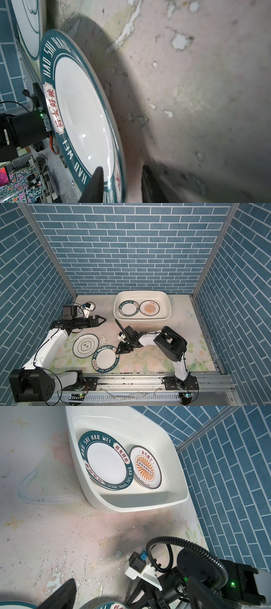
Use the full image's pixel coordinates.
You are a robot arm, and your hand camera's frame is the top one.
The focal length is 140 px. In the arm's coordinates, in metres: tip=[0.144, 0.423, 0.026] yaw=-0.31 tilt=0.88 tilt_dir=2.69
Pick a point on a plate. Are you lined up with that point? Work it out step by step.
Plate: at (82, 116)
Where the gripper would land if it went straight down: (132, 161)
Gap right in the image ≈ -0.076 m
Gap up in the image ≈ 0.004 m
Image right, in the arm's axes = (cos(yaw), sin(yaw)) = (cos(-0.31), sin(-0.31)) = (0.952, -0.305)
Image up, in the arm's axes = (-sin(yaw), cos(yaw)) = (0.305, 0.952)
Move = gap right × image right + gap up × image up = -0.076 × (0.952, -0.305) + 0.004 × (0.305, 0.952) = (-0.071, 0.027) m
Goal = tip + move = (0.144, 0.423) + (-0.071, 0.027) = (0.073, 0.450) m
Distance to move = √((-0.071)² + 0.027²) = 0.076 m
Lined up (within 0.02 m)? 0.076 ≥ 0.02, so no
